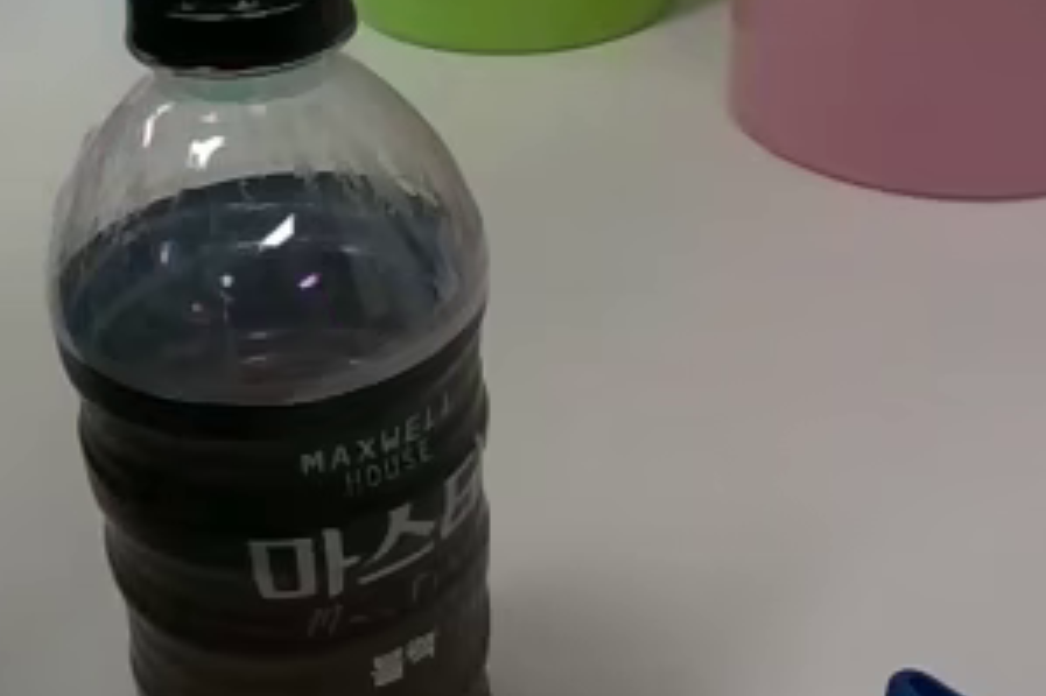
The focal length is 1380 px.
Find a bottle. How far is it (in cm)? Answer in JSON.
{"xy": [271, 316], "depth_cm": 19.0}
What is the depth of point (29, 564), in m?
0.34
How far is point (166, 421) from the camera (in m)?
0.20
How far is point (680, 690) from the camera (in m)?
0.30
